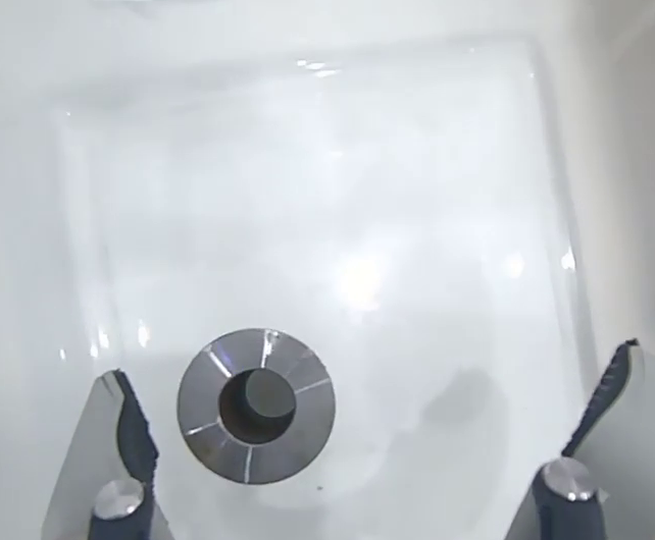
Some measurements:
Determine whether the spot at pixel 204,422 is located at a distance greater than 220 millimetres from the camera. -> Nope
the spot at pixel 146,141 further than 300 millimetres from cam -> Nope
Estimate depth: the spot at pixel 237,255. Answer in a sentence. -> From the viewpoint of this photo, the spot at pixel 237,255 is 171 millimetres away.
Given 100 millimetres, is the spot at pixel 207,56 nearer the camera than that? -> Nope
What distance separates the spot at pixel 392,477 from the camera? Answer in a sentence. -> The distance between the lens and the spot at pixel 392,477 is 160 millimetres.
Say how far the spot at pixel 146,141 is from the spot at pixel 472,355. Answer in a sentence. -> The direct distance between the spot at pixel 146,141 and the spot at pixel 472,355 works out to 133 millimetres.
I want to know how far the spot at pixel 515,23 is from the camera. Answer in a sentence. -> The z-distance from the camera to the spot at pixel 515,23 is 181 millimetres.
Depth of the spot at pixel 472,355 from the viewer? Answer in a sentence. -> From where the picture was taken, the spot at pixel 472,355 is about 167 millimetres away.
